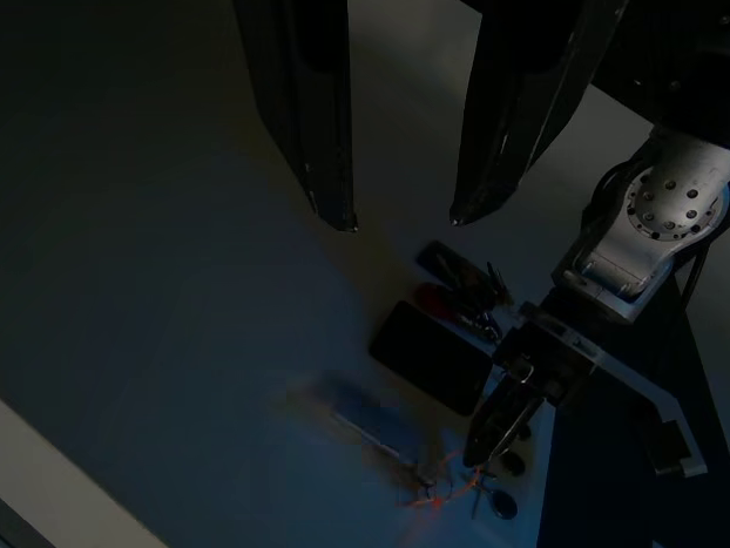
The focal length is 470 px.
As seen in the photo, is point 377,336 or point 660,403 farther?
point 377,336

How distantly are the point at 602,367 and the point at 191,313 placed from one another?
0.29m

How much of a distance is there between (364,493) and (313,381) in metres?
0.09

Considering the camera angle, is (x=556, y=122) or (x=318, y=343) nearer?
(x=556, y=122)

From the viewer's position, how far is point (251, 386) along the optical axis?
13.38 inches

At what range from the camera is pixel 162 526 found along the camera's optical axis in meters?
0.26

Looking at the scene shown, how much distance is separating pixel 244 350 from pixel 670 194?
309 mm

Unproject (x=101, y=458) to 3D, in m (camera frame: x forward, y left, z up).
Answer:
(0.268, 0.153, -0.107)

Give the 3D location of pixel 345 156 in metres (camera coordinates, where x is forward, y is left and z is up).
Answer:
(0.083, 0.003, 0.021)

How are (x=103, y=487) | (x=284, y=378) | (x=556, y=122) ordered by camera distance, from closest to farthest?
(x=556, y=122) < (x=103, y=487) < (x=284, y=378)

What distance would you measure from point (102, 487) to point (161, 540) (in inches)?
1.74

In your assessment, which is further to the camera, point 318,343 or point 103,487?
point 318,343

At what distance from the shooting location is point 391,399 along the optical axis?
0.39m

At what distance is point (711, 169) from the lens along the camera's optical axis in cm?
28.0

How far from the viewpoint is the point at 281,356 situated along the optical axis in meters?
0.37

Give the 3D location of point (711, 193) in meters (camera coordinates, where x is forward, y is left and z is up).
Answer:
(0.281, -0.208, 0.048)

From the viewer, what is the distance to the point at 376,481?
0.33 meters

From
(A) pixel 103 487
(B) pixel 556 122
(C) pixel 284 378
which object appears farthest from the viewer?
(C) pixel 284 378

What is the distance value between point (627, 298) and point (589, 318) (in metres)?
0.03

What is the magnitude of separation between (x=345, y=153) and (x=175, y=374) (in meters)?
0.28

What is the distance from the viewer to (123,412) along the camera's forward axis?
0.29 meters

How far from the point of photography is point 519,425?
0.32 meters

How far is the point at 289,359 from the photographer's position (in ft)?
1.22
